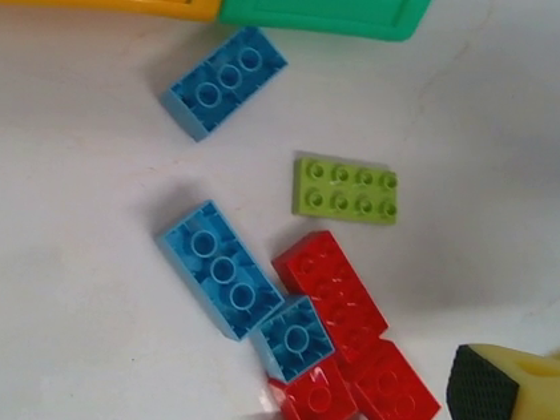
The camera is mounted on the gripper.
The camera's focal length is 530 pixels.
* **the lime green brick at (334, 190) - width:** 3.1 cm
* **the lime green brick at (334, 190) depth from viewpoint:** 29.4 cm
